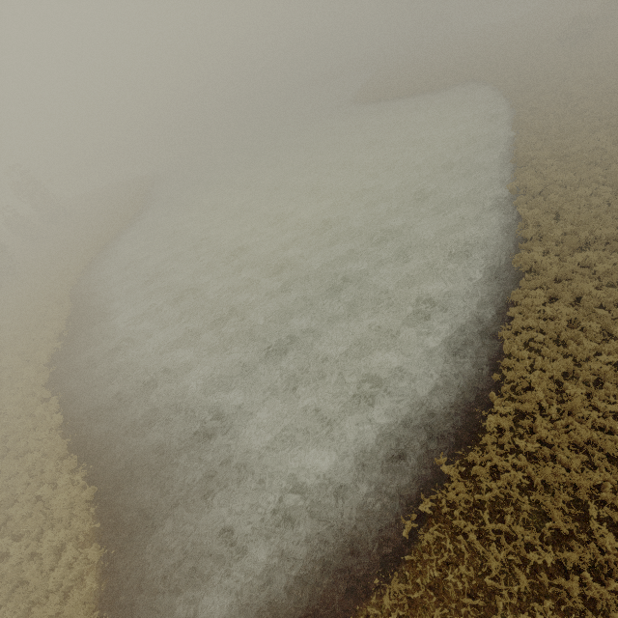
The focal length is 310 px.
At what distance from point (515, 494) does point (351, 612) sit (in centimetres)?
553

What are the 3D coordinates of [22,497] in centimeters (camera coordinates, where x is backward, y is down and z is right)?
(-1333, 814, -1235)

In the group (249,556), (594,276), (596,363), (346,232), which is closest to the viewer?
(249,556)

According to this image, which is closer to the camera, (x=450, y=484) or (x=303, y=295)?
(x=450, y=484)

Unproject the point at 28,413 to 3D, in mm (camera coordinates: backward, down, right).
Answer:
(-17141, 5812, -15560)

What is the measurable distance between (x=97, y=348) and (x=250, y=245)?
12.8 meters

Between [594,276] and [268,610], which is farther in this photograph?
[594,276]

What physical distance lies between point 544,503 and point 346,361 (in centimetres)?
801

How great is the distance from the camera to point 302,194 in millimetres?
29516

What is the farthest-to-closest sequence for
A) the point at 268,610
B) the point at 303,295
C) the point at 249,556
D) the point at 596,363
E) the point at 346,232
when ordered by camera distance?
the point at 346,232, the point at 303,295, the point at 596,363, the point at 249,556, the point at 268,610

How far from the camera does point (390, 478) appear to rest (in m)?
10.2

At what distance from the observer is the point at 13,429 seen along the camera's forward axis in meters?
16.2

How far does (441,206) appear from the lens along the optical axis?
2117 cm

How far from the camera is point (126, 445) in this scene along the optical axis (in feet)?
46.1

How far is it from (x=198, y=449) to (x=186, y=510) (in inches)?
87.7

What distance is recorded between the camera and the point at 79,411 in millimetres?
16406

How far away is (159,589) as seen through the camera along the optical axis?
32.2ft

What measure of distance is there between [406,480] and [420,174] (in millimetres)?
23516

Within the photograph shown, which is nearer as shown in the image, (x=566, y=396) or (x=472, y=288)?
(x=566, y=396)
